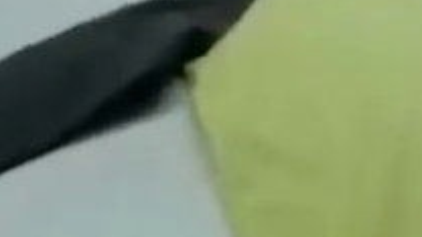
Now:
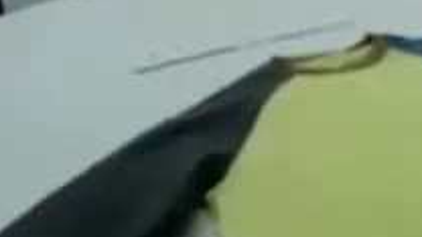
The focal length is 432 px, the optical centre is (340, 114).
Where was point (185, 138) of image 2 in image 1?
[173, 13]
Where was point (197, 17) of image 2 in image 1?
out of view
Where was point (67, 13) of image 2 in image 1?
out of view
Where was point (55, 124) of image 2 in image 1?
out of view
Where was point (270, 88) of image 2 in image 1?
out of view
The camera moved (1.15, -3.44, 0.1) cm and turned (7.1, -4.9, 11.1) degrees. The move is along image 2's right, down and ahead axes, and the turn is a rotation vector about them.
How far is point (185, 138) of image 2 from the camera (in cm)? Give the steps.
Match in image 1: (173, 13)
Lens distortion: too large to triangulate
Depth by eye ≈ 32.8 cm
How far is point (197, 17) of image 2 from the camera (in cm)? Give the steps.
Match in image 1: out of view, so can't triangulate
Depth by eye ≈ 61.9 cm
